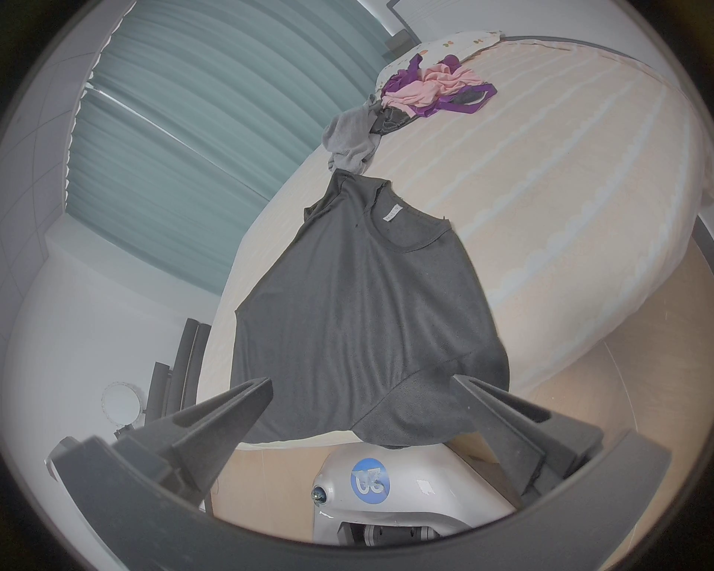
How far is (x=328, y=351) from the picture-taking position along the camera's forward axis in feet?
0.849

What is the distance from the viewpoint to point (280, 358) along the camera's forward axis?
33.3cm

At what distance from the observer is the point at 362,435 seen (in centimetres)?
18.3

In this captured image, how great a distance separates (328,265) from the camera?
1.117 feet

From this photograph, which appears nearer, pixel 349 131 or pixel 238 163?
pixel 349 131

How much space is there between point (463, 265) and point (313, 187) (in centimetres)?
63.1

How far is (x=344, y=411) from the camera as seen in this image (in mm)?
206

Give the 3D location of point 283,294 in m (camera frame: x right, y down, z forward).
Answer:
(-0.163, 0.021, 0.415)

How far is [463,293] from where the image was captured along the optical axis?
166 mm

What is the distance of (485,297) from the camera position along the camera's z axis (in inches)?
6.05

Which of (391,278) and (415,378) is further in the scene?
(391,278)

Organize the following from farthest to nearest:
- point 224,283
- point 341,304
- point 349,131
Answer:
1. point 224,283
2. point 349,131
3. point 341,304

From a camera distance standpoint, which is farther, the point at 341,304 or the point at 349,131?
the point at 349,131

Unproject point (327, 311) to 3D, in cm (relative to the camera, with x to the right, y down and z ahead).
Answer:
(-4.4, 4.0, 29.0)

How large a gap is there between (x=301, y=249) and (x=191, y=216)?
1.933m

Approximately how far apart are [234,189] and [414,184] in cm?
181.2

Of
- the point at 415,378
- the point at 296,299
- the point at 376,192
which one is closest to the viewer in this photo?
the point at 415,378

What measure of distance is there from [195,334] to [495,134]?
2824mm

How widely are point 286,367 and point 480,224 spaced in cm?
35.5

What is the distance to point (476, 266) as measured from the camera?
0.169 m

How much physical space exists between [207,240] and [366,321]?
2.276m

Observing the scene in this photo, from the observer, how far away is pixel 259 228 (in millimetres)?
1069

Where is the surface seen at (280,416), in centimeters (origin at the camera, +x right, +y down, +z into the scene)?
(-12.8, 22.1, 27.4)
